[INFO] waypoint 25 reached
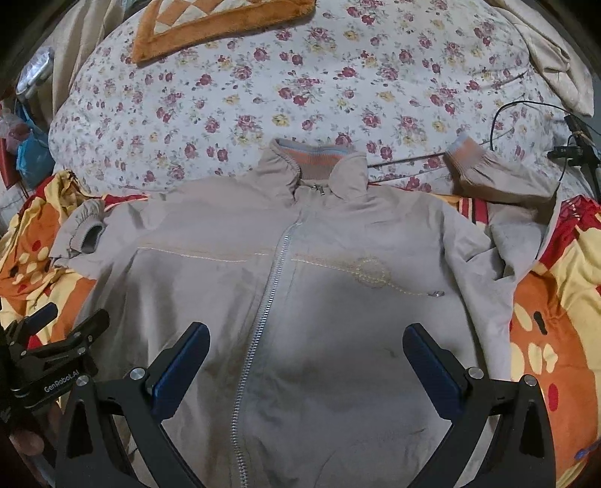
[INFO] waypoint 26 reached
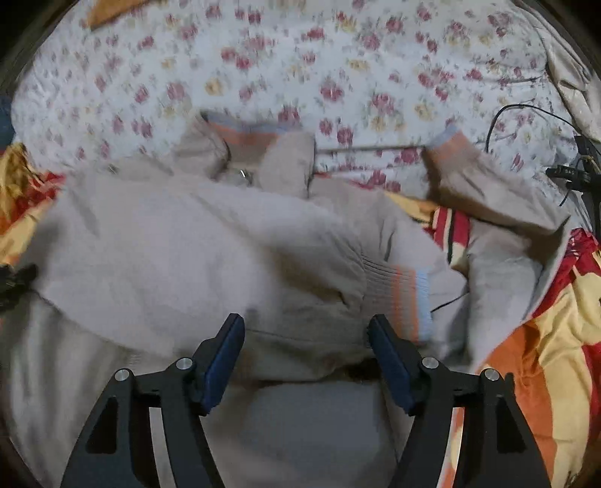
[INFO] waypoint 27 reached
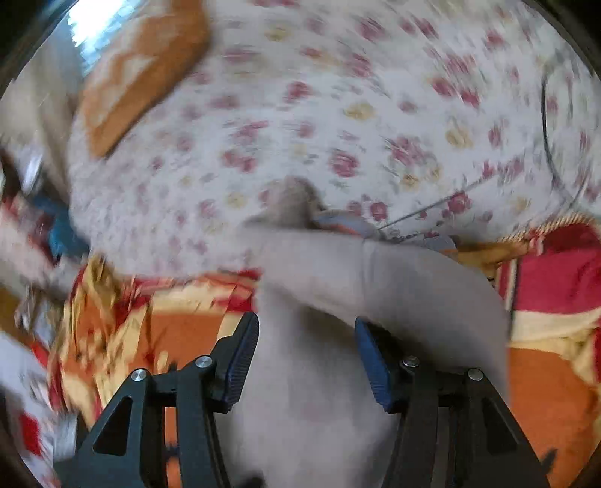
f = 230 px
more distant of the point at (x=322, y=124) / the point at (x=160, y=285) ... the point at (x=160, y=285)
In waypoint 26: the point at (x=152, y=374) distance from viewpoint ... 0.066 meters
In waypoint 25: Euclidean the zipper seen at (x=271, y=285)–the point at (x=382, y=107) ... 0.318 meters
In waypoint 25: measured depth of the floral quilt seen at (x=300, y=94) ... 0.304 meters
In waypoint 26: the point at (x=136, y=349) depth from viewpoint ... 0.102 meters
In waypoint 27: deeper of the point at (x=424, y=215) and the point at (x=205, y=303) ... the point at (x=205, y=303)
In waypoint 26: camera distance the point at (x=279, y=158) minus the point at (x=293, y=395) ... 0.099 meters
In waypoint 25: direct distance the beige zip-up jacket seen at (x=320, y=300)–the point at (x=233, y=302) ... 0.072 meters
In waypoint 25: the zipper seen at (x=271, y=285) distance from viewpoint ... 0.198 meters
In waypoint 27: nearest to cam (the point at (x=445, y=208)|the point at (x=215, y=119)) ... the point at (x=445, y=208)
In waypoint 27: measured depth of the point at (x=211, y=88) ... 0.219 meters
